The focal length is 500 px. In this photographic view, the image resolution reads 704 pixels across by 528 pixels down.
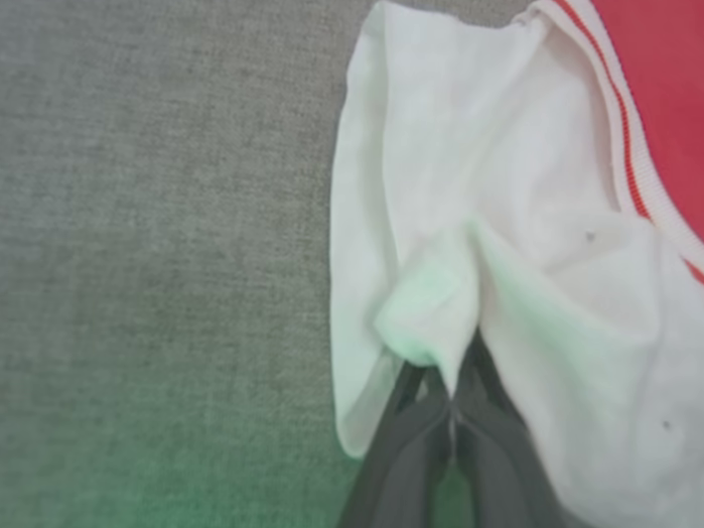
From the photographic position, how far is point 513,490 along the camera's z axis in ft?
0.197

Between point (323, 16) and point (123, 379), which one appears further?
point (323, 16)

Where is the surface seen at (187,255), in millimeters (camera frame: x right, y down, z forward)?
(-33, -2, 110)

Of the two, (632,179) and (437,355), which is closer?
(437,355)

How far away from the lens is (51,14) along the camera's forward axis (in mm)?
132

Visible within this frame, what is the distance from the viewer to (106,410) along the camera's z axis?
0.326ft

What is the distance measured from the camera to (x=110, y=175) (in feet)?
0.378

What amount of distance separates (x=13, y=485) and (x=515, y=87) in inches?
5.27

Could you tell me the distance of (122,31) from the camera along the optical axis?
131mm

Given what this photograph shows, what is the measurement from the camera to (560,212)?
112mm

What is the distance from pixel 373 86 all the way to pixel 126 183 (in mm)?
60

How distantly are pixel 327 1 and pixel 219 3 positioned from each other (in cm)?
2.8

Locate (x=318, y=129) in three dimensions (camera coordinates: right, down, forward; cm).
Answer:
(-0.8, -3.2, 12.3)

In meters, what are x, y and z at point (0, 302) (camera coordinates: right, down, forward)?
(-0.064, 0.007, 0.105)

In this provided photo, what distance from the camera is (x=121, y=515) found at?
9.4cm

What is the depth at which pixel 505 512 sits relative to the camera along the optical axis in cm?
5.9

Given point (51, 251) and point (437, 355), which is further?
point (51, 251)

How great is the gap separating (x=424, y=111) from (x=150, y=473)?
3.64 inches

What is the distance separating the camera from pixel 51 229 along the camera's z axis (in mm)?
111

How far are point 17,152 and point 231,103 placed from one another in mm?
44

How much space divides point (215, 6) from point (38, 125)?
51 mm
